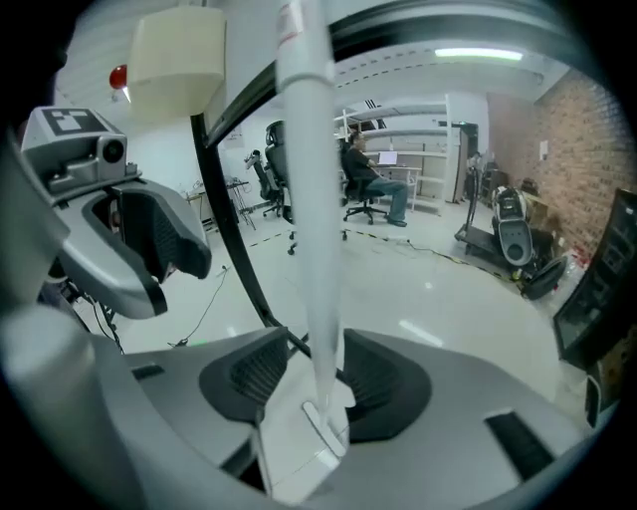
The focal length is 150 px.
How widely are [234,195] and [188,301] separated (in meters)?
2.589

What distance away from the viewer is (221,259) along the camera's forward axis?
1609 millimetres

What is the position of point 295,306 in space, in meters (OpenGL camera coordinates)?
(-0.155, -0.359, -0.983)

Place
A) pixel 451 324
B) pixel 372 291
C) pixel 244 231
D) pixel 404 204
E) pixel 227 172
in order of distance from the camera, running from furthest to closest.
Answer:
pixel 227 172 > pixel 244 231 > pixel 404 204 > pixel 372 291 > pixel 451 324

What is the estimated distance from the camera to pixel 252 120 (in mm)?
2636

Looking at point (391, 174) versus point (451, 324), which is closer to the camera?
point (451, 324)

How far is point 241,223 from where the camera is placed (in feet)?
8.856

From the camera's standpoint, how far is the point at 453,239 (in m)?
1.401

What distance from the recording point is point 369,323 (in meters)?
0.807

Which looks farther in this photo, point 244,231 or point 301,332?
point 244,231

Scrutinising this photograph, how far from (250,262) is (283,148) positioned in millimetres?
1074

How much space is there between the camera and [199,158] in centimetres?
20.1

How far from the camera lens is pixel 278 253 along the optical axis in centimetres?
159.0

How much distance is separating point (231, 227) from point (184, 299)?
1410 millimetres

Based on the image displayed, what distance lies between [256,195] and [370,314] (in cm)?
360.3

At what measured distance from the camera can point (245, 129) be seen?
2648mm

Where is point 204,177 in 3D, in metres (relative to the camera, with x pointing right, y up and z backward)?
(-0.210, 0.140, -0.222)
